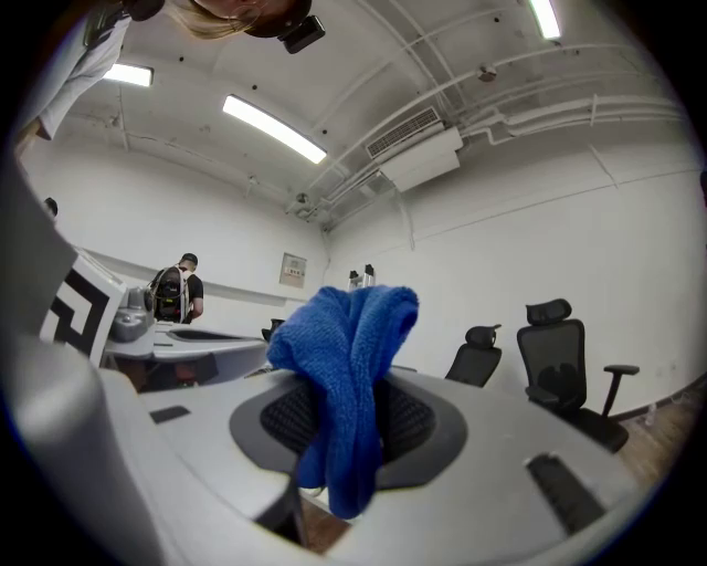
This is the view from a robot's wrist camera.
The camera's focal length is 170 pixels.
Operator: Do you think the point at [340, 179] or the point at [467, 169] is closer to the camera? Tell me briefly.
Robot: Closer: the point at [467, 169]
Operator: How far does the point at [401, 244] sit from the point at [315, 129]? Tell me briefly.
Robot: Straight line: 1.97 m.
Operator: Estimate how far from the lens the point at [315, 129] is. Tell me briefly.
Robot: It's 1.72 m away.
